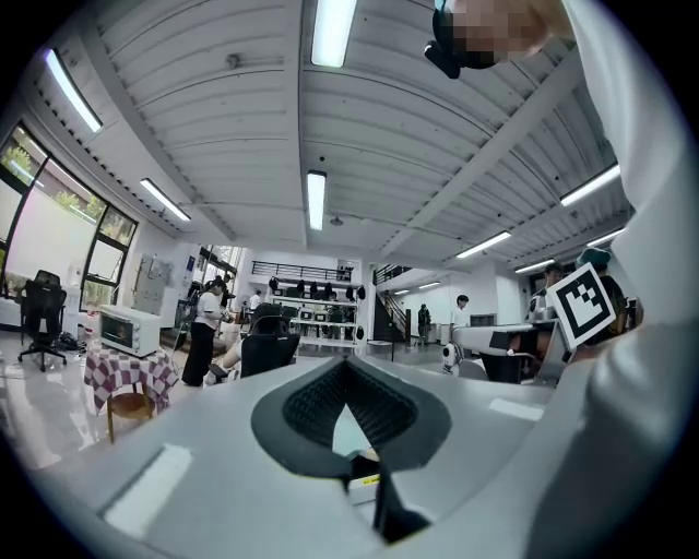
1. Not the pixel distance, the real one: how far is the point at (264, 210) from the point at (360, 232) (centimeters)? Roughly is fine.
201 cm
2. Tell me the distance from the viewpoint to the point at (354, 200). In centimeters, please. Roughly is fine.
247 cm
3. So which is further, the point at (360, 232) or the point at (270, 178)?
the point at (360, 232)
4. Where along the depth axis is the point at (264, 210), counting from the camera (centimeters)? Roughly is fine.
277 cm
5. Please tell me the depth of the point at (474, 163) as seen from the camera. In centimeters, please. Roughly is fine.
142 cm
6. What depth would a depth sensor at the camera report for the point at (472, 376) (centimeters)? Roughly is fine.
130 cm
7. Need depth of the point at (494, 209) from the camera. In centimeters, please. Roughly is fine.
216 cm
